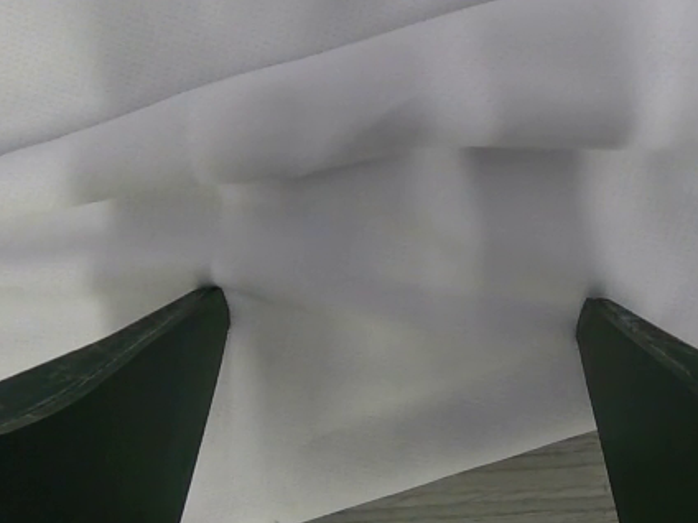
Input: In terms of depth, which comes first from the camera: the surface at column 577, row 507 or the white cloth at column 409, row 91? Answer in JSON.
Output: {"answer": "white cloth at column 409, row 91"}
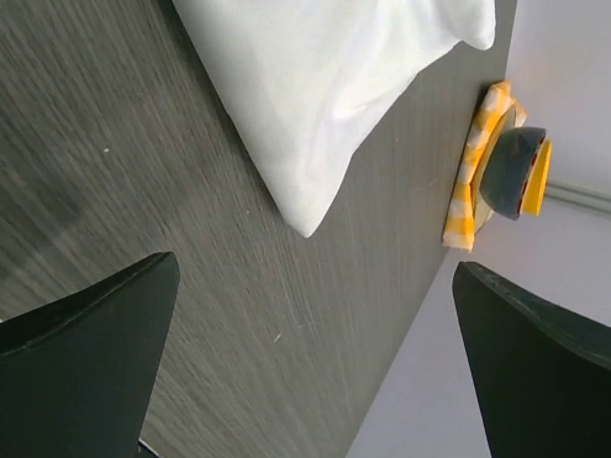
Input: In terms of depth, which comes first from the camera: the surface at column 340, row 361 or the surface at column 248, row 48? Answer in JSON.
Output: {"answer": "surface at column 248, row 48"}
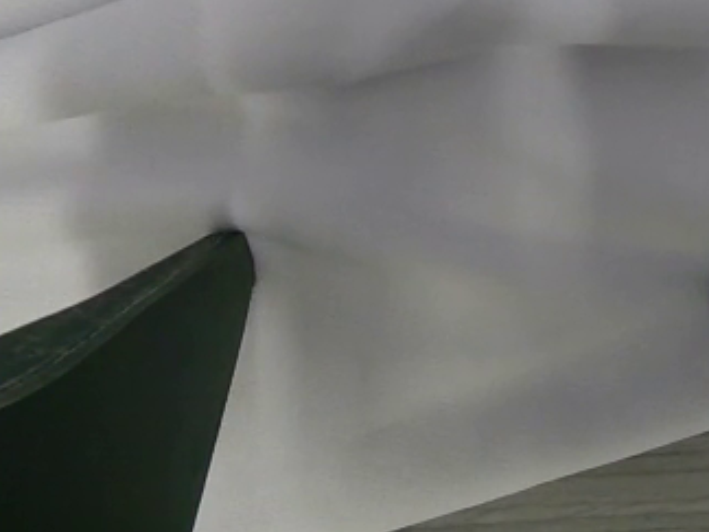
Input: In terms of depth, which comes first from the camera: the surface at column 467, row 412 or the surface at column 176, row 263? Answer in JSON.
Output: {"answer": "surface at column 176, row 263"}
